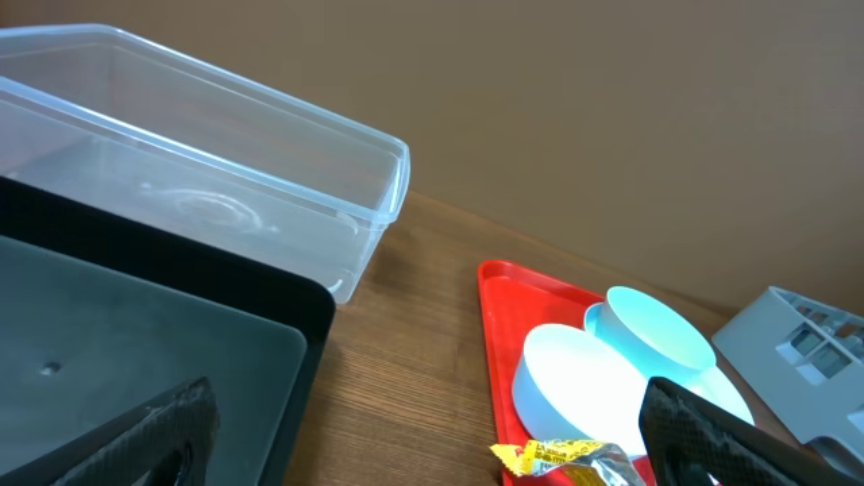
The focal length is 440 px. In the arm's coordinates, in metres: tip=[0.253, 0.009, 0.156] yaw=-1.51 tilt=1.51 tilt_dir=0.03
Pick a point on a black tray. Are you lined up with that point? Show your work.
Black tray: at (46, 220)
Where the gripper would land if lowered straight down: below the picture
Gap right in the picture: about -0.210 m
Gap up in the picture: about 0.185 m
Picture right, in the arm's axes = (cos(yaw), sin(yaw)) = (cos(-1.51), sin(-1.51)) = (0.061, -0.998)
Picture up, in the arm's axes = (-sin(yaw), cos(yaw)) = (0.998, 0.061)
Move = gap right * picture right + gap up * picture up = -0.210 * (0.061, -0.998) + 0.185 * (0.998, 0.061) = (0.172, 0.221) m
Target = tip + move = (0.253, 0.009) + (0.172, 0.221) = (0.425, 0.230) m
Length of the move = sqrt(0.172^2 + 0.221^2) = 0.280 m
Lined up (within 0.02 m)? 0.280 >= 0.02, so no
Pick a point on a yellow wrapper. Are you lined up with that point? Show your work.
Yellow wrapper: at (591, 461)
Where the gripper would land if lowered straight down: below the picture
Gap right in the picture: about 0.146 m
Gap up in the picture: about 0.088 m
Picture right, in the arm's axes = (cos(yaw), sin(yaw)) = (cos(-1.51), sin(-1.51)) = (0.061, -0.998)
Picture up, in the arm's axes = (-sin(yaw), cos(yaw)) = (0.998, 0.061)
Move = gap right * picture right + gap up * picture up = 0.146 * (0.061, -0.998) + 0.088 * (0.998, 0.061) = (0.097, -0.140) m
Target = tip + move = (0.253, 0.009) + (0.097, -0.140) = (0.350, -0.131) m
Length of the move = sqrt(0.097^2 + (-0.140)^2) = 0.170 m
Lined up (within 0.02 m)? 0.170 >= 0.02, so no
